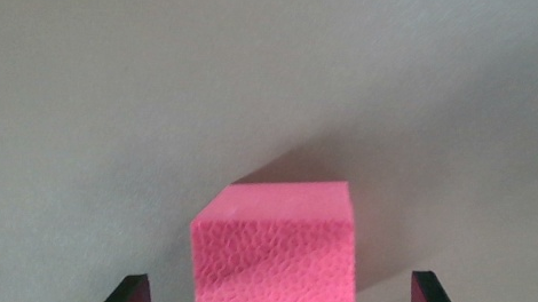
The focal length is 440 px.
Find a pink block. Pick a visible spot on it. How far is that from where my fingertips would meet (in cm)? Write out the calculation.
Where the fingertips would meet: pixel (281, 280), depth ≈ 16.4 cm
Pink block: pixel (274, 244), depth ≈ 16.1 cm
Ahead = object depth - fingertip depth = 16.1 - 16.4 = -0.3 cm
Right of the fingertips ≈ -0.2 cm
Down from the fingertips ≈ -1.4 cm
Straight-line distance = √(ahead² + right² + down²) = √((-0.3)² + (-0.2)² + (-1.4)²) = 1.4 cm
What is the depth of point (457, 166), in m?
0.22
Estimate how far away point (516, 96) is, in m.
0.21
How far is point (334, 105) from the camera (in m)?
0.22
